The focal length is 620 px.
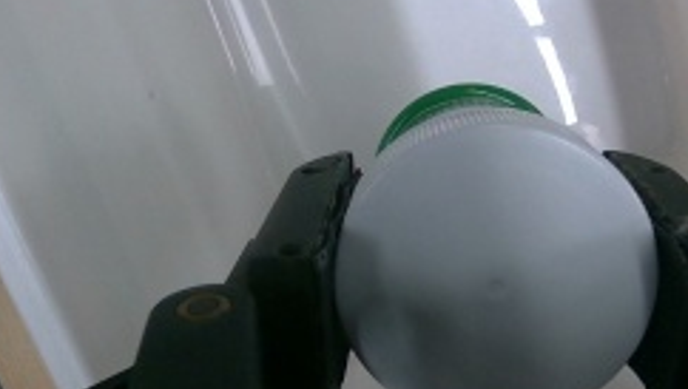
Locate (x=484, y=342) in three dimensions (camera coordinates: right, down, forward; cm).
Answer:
(1.9, 1.9, 8.0)

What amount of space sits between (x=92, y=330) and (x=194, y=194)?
0.250ft

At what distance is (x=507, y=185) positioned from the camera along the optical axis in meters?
0.077

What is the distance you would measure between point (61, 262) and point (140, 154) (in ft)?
0.160

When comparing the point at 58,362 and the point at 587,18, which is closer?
the point at 58,362

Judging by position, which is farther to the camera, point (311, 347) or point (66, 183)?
point (66, 183)

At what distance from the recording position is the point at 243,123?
9.01 inches

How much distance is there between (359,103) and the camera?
224 mm

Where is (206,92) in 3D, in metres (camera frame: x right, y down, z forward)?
(-0.046, -0.035, 0.216)

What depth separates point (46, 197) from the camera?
0.124 m

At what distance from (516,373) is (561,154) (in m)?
0.030

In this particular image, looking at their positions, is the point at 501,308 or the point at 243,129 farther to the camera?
the point at 243,129

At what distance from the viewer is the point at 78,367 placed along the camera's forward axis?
0.116 meters

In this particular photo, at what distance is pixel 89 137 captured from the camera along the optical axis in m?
0.144

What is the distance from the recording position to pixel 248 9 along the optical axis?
0.724 feet

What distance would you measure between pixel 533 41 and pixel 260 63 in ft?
0.320

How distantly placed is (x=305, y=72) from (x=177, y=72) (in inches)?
1.81

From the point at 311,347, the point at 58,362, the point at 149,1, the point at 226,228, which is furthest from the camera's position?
the point at 226,228

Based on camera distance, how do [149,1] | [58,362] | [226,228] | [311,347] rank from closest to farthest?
[311,347], [58,362], [149,1], [226,228]

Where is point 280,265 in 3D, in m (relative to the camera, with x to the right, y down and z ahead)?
(-0.007, 0.008, 0.076)

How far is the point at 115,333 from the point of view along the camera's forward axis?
129mm

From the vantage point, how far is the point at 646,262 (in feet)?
0.251

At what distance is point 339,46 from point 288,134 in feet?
0.121
